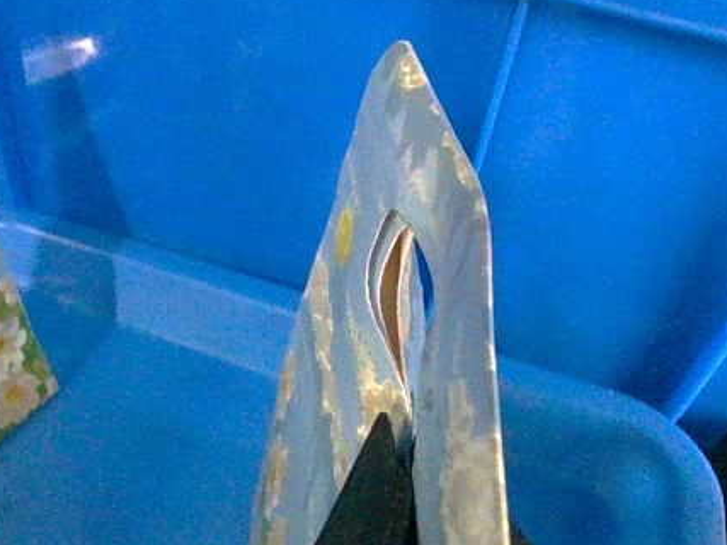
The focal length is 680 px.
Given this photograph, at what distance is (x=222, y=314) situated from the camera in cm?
27.9

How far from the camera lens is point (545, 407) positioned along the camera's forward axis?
256mm

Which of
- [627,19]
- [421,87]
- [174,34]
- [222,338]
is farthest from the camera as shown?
[222,338]

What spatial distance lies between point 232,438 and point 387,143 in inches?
6.77

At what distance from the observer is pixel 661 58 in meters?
0.185

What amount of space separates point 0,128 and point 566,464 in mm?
258

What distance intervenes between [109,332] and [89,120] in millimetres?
91

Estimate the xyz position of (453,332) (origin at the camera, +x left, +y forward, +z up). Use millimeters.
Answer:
(-10, 78, -7)

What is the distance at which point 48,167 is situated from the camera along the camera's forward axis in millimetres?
276

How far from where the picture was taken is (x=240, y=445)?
0.258m

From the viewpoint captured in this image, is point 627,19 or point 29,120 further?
point 29,120

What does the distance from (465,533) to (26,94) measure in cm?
25.1

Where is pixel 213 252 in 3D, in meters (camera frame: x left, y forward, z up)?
(0.062, 0.278, 0.008)

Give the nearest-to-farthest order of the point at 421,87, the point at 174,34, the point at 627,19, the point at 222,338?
the point at 421,87 < the point at 627,19 < the point at 174,34 < the point at 222,338

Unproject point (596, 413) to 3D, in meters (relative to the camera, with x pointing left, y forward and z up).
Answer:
(-0.086, 0.253, -0.052)

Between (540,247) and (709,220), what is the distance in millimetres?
51

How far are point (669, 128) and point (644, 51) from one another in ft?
0.080

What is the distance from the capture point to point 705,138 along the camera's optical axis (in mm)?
195

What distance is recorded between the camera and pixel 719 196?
0.204 metres

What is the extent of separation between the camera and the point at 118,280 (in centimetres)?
28.7

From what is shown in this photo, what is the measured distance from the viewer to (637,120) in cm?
19.6

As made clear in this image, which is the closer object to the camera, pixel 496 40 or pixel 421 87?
pixel 421 87

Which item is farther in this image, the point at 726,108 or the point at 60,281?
the point at 60,281
